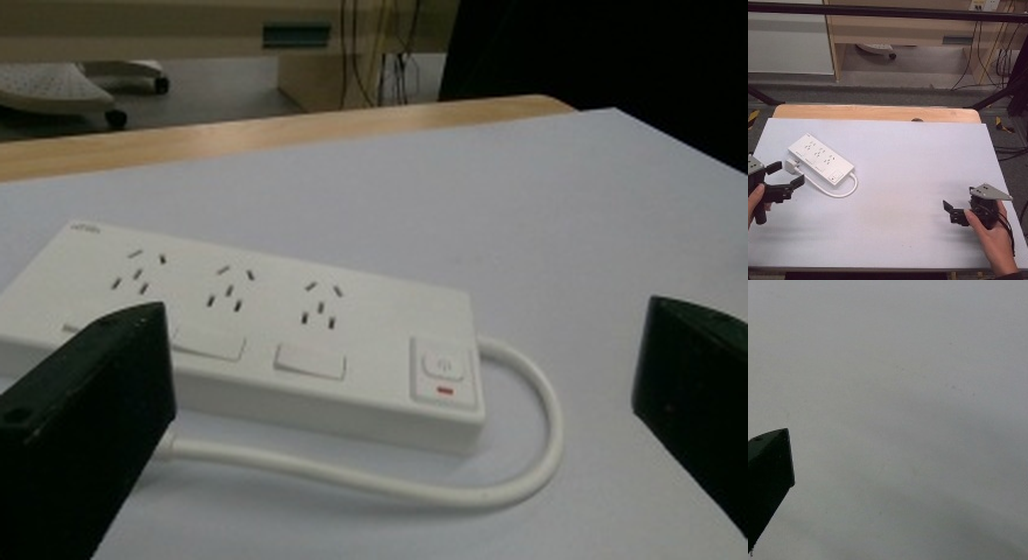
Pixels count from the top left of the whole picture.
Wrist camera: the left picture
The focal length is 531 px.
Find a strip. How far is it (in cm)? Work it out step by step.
Location: (235, 329)
Edges: (3, 291), (478, 374)
Size in the image = sqrt((478 - 3)**2 + (374 - 291)**2) = 482 px
Physical size ~ 21.0 cm
Depth = focal length * physical size / size in the image = 531 * 21.0 / 482 = 23.1 cm
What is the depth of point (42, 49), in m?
1.23
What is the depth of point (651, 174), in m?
0.51
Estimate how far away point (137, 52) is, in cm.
134.0
